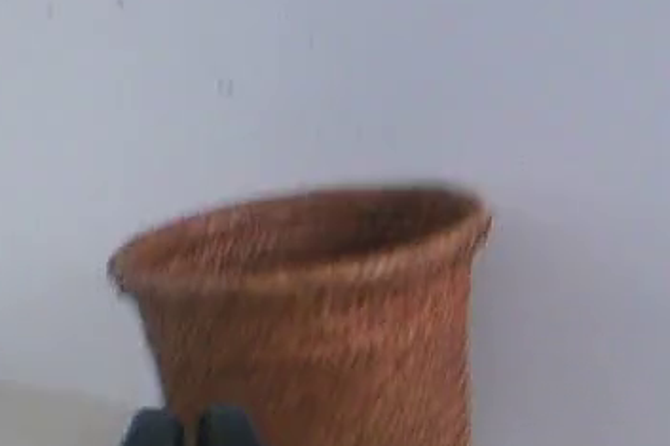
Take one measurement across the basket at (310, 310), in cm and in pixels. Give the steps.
Real span ≈ 19.8 cm
Edge pixels: (163, 387), (468, 407)
Span in the image = √((468 − 163)² + (407 − 387)²) = 306 px
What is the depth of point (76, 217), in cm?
100.7
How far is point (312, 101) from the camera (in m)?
0.787
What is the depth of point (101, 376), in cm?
106.6
